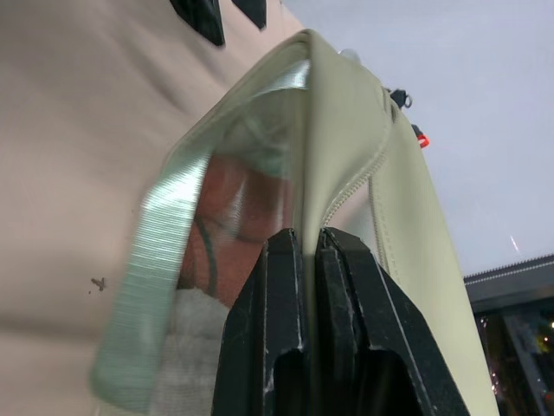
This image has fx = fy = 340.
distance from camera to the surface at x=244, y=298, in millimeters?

69 millimeters

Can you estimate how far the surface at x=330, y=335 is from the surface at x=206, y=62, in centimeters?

35.2 centimeters

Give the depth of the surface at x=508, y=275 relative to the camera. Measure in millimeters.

723 millimeters

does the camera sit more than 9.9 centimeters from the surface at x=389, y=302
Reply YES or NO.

NO

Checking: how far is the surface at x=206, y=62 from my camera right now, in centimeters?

35.7 centimeters

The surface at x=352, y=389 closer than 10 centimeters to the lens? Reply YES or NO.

YES

